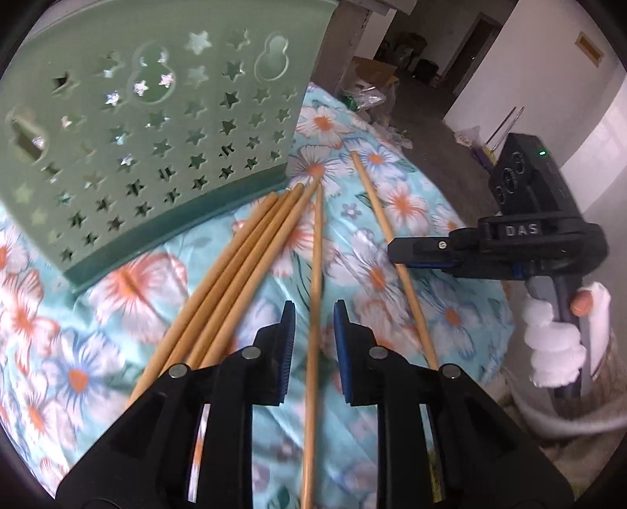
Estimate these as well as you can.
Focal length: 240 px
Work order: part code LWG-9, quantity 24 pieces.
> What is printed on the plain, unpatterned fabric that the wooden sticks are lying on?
The fabric isn't plain; it has a flower pattern on it.
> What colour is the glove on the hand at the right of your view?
The glove is white.
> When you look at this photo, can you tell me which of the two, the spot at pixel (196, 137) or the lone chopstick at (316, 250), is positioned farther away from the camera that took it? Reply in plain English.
The lone chopstick at (316, 250), I'd say.
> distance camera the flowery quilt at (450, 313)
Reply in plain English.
I'd say 16.7 centimeters.
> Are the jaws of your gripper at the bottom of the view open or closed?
My gripper is open, with a gap between its two jaws.
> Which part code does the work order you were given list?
Part code LWG-9
